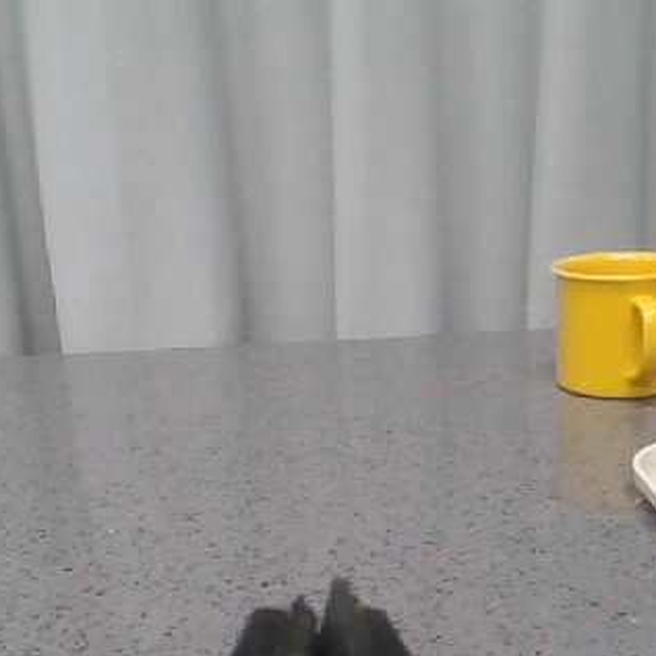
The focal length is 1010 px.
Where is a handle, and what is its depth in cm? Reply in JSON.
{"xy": [654, 321], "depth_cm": 50.8}
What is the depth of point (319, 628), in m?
0.12
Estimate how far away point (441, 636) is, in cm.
32.3
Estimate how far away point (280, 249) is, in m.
0.71
